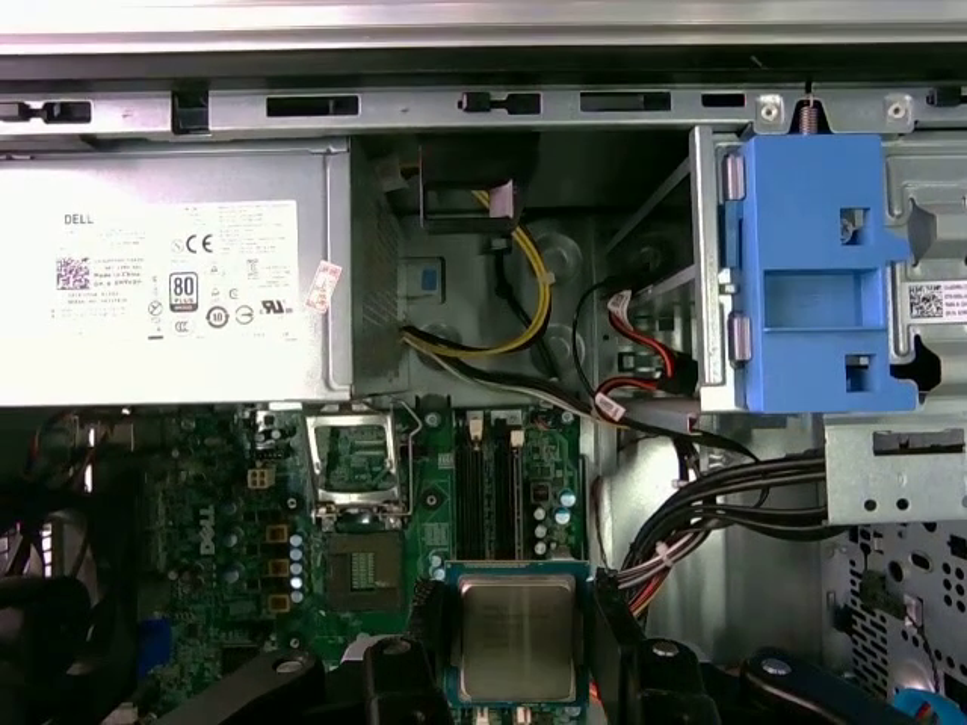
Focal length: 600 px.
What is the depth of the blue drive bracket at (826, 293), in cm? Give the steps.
Physical size ≈ 8.1 cm
Edges: (823, 134), (829, 412)
Apparent size = sqrt((829 - 823)^2 + (412 - 134)^2) = 278 px
Depth = focal length * physical size / apparent size = 600 * 8.1 / 278 = 17.5 cm
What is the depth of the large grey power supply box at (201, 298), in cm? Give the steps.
Physical size ≈ 7.8 cm
Edges: (199, 147), (203, 401)
Apparent size = sqrt((203 - 199)^2 + (401 - 147)^2) = 254 px
Depth = focal length * physical size / apparent size = 600 * 7.8 / 254 = 18.4 cm
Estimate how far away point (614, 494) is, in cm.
33.6
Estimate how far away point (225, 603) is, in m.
0.32
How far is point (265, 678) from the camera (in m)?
0.10
